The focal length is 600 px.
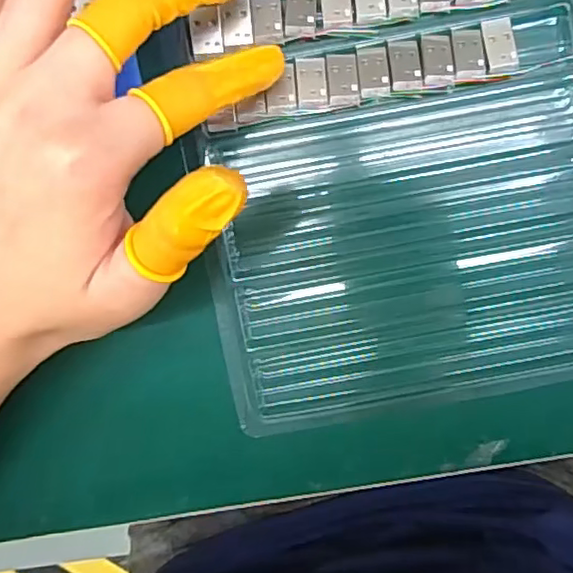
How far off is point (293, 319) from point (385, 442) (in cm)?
6.6

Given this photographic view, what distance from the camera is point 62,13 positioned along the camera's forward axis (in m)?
0.177

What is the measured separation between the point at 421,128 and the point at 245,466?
161 mm

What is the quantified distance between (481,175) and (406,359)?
0.084m

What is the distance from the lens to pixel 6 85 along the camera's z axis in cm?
17.9

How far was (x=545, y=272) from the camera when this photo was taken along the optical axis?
0.242 meters

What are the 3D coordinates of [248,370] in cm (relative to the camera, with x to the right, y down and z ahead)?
(-1.3, 3.2, 25.4)

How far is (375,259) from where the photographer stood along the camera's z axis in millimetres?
255

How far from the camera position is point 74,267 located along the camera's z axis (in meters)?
0.184

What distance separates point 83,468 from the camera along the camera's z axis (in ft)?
0.894

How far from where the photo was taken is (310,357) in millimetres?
258

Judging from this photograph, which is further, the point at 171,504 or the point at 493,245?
the point at 171,504

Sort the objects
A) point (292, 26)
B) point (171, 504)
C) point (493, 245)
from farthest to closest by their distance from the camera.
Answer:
point (171, 504) > point (493, 245) > point (292, 26)

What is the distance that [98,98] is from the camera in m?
0.181

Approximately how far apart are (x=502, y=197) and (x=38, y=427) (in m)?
0.213

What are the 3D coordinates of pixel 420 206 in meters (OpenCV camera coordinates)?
(0.058, -0.035, 0.249)

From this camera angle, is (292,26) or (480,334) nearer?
(292,26)

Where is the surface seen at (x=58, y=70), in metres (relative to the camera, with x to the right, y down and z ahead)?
(-0.064, -0.063, 0.176)

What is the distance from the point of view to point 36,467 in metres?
0.271

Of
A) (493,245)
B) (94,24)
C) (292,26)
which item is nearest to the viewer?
(94,24)

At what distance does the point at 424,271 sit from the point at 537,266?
47 millimetres

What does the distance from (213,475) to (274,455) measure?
0.028m

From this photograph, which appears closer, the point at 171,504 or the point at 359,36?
the point at 359,36
